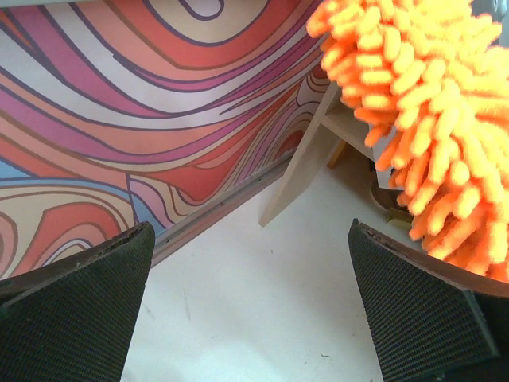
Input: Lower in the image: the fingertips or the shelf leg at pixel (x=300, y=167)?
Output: the fingertips
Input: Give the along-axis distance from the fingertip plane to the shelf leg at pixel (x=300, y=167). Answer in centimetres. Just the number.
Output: 23.1
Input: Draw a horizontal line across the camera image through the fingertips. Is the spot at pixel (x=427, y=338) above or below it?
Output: below
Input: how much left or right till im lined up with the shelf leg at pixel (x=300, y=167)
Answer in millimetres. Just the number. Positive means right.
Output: +68
